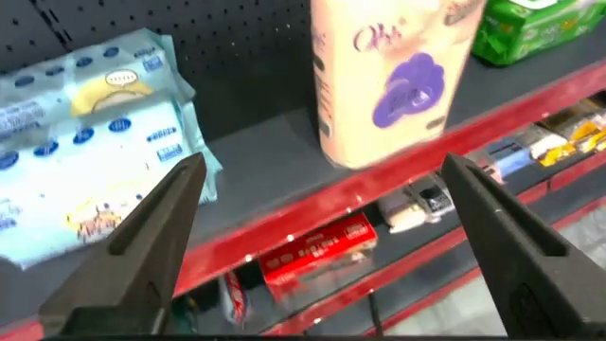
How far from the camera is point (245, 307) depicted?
616mm

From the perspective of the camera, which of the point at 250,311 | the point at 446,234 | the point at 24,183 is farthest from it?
the point at 446,234

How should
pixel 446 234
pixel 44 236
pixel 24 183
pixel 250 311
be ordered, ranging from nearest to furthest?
pixel 24 183
pixel 44 236
pixel 250 311
pixel 446 234

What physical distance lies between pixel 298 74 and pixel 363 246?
35.9 cm

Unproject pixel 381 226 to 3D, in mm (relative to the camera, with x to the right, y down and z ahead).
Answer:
(191, 126, 764)

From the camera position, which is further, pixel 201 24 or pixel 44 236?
pixel 201 24

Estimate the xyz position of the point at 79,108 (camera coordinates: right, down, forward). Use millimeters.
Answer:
(-252, -76, 347)

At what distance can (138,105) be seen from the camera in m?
0.298

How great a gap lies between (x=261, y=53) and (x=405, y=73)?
30.5 centimetres

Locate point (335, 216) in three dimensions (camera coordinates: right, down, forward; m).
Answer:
(0.038, 0.048, 0.364)

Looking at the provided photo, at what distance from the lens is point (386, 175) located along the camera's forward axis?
370mm

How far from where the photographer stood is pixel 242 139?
40.8 cm

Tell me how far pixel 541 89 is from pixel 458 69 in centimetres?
18.3

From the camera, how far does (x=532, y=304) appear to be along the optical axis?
82mm

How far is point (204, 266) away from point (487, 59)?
48.4cm

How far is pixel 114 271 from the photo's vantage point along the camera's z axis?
76mm

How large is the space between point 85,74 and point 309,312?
569 mm

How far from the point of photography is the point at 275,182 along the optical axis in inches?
14.08

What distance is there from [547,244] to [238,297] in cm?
56.9

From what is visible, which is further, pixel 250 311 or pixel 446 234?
pixel 446 234

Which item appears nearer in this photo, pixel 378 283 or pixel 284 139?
pixel 284 139

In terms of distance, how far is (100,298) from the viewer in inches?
2.72

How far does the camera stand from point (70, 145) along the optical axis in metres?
0.268
